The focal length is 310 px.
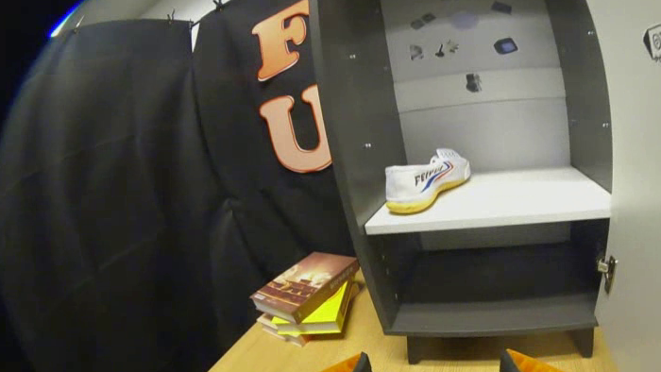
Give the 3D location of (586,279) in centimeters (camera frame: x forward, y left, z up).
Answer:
(34.3, -39.7, -16.3)

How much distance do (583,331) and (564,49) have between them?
0.557m

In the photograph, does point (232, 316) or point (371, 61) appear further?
point (232, 316)

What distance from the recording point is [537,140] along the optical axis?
47.4cm

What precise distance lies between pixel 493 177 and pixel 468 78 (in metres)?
0.222

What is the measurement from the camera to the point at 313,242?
96.6cm

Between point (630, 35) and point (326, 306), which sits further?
point (326, 306)

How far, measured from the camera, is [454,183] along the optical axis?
0.440 meters

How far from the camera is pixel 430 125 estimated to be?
0.566 meters

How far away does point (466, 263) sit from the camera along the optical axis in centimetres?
51.7

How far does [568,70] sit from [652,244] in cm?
38.1

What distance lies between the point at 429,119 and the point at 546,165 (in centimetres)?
24.9

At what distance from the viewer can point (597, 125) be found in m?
0.295

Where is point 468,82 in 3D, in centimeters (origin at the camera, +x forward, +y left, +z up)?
(51.0, -23.8, 23.2)

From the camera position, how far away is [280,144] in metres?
0.908

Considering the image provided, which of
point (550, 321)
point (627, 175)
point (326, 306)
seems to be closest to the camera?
point (627, 175)

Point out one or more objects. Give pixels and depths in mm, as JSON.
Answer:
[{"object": "dark grey shoe cabinet", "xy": [353, 114], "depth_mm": 401}, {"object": "wooden table", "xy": [410, 369], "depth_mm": 422}]

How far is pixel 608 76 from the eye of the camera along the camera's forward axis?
20.8 cm
